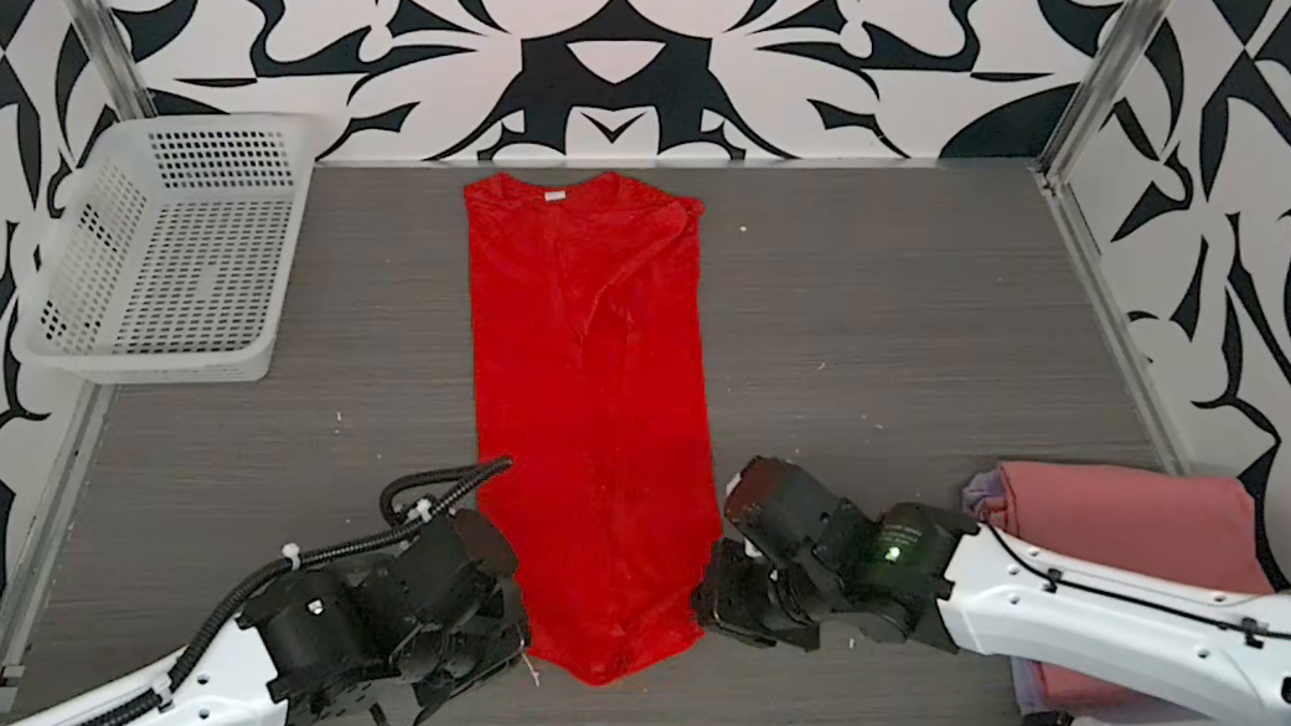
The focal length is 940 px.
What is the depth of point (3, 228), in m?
0.95
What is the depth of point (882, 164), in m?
1.27
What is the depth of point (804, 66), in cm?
117.5
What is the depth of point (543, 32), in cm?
111.9
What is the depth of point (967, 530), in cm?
58.6
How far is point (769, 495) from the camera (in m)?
0.63
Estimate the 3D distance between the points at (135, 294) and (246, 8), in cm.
36.2
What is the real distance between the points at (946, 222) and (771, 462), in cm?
68.8
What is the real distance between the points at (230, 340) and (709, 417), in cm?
49.8
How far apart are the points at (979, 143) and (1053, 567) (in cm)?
82.5
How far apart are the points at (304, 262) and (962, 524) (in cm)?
80.5
